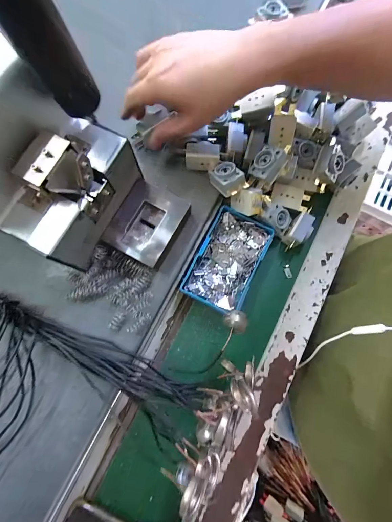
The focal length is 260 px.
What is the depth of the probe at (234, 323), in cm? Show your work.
Edges: (223, 321), (247, 321)
True size ≈ 2.4 cm
Size in the image = 247 − 223 = 24 px
Distance = focal length × true size ÷ size in the image = 260 × 2.4 ÷ 24 = 26.0 cm
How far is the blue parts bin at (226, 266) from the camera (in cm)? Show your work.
Edges: (249, 217), (206, 305)
True size ≈ 11.7 cm
Size in the image = √((249 − 206)² + (305 − 217)²) = 98 px
Distance = focal length × true size ÷ size in the image = 260 × 11.7 ÷ 98 = 31.0 cm
